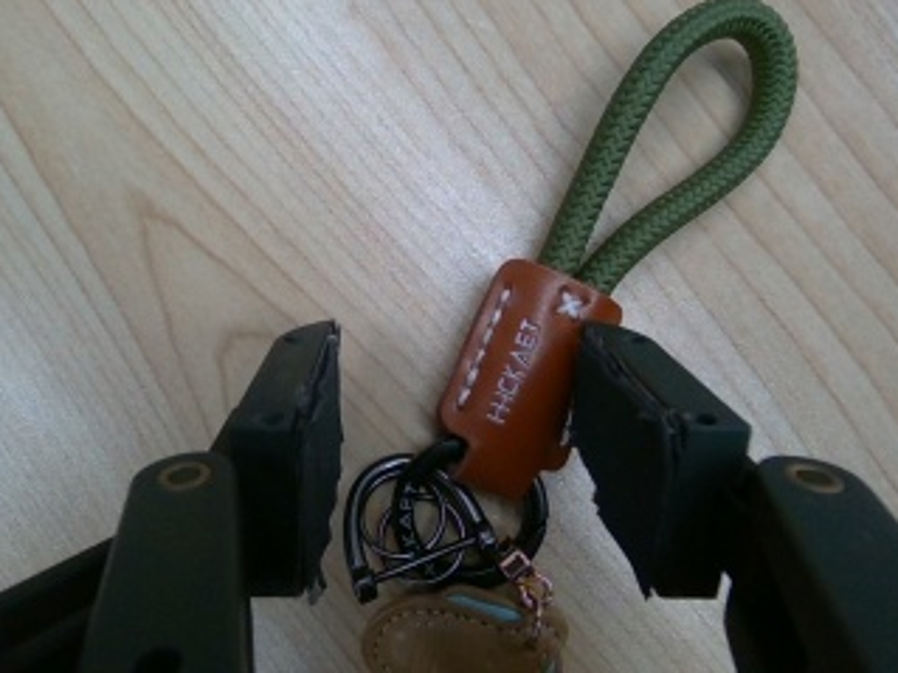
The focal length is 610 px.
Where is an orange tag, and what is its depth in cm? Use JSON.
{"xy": [505, 398], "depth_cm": 10.5}
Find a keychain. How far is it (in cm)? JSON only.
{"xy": [471, 626], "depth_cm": 9.2}
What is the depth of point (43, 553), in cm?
10.9
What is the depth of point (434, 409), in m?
0.12
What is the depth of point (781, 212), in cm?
12.2
